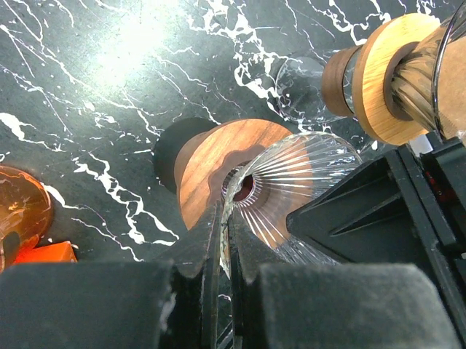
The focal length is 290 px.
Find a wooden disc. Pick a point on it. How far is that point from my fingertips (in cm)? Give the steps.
Where the fingertips would meet: pixel (224, 212), depth ≈ 14.9 cm
Wooden disc: pixel (201, 158), depth ≈ 17.8 cm
Ahead = object depth - fingertip depth = 17.8 - 14.9 = 2.9 cm
Right of the fingertips ≈ -1.5 cm
Down from the fingertips ≈ -3.0 cm
Straight-line distance = √(ahead² + right² + down²) = √(2.9² + (-1.5)² + (-3.0)²) = 4.4 cm
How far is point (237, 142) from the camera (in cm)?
18.3
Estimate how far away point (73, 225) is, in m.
0.297
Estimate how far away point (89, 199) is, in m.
0.296
